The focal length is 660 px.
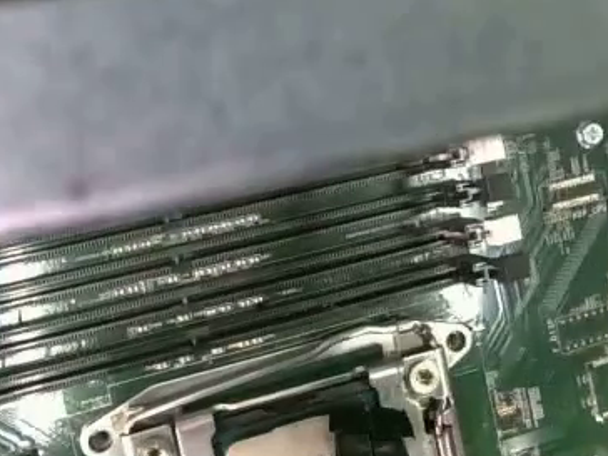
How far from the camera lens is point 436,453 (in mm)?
178

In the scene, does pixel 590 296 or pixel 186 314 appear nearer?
pixel 186 314

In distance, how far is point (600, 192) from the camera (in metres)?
0.19

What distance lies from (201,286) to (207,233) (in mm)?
14

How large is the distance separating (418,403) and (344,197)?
0.189 ft

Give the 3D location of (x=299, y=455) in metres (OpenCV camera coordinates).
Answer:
(-0.001, 0.057, 0.170)

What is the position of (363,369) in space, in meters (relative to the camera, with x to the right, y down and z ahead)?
(0.016, 0.037, 0.175)

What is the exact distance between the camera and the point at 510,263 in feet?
0.55

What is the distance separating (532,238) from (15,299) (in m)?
0.14

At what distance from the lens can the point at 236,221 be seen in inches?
6.69

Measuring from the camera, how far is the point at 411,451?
17.5 centimetres

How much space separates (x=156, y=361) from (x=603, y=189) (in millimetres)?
134

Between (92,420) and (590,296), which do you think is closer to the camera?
(92,420)

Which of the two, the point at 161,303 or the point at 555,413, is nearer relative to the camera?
the point at 161,303

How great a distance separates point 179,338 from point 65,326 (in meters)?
0.03

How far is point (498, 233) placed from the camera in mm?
166

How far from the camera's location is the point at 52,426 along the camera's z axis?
16.7cm

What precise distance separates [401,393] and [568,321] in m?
0.06

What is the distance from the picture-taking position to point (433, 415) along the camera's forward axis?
0.18m

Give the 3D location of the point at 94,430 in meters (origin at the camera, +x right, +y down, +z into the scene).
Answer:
(-0.052, 0.050, 0.168)

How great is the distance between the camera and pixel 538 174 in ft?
0.61
